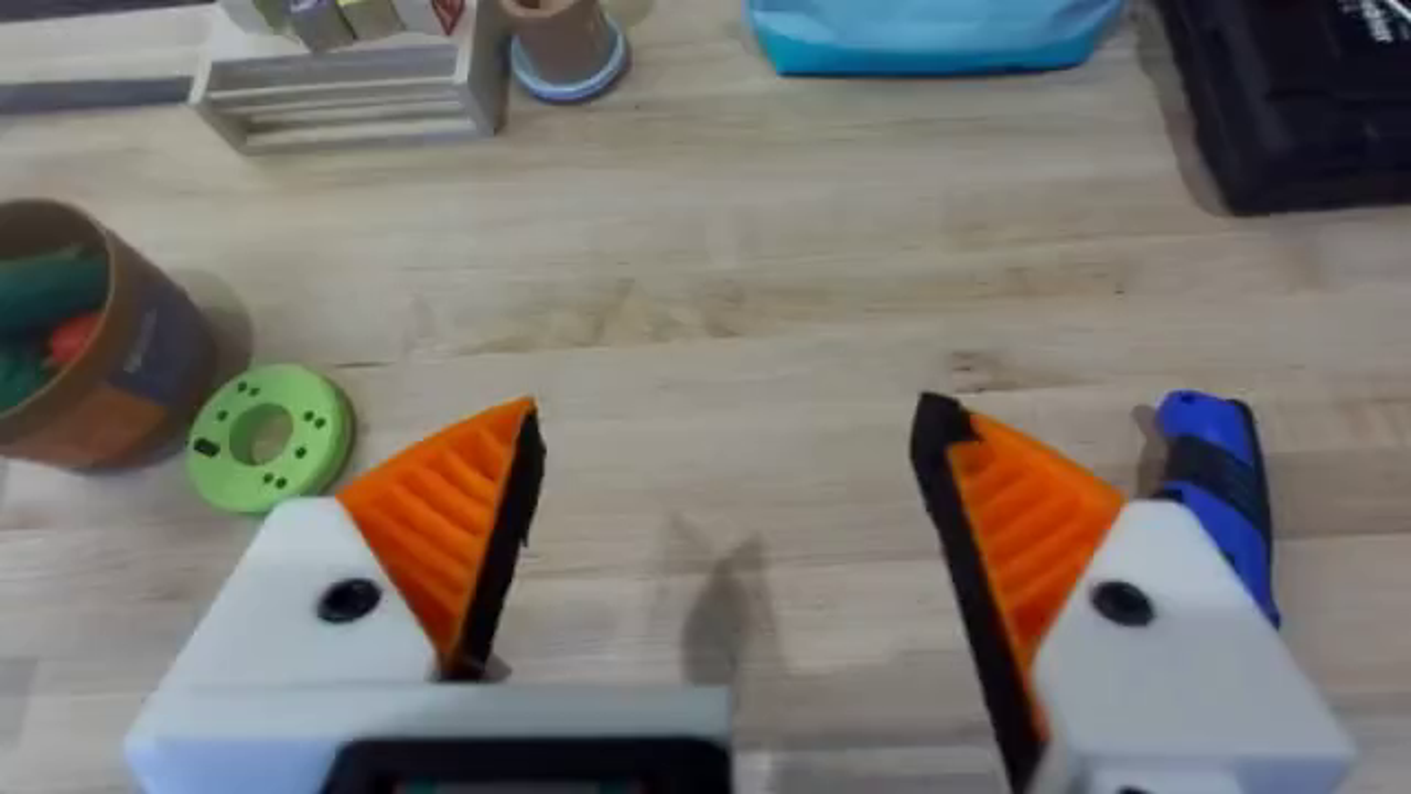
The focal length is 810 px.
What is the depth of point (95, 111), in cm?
58.7
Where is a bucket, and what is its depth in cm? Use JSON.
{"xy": [104, 417], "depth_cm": 42.6}
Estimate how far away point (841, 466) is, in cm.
44.4
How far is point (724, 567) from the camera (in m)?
0.429
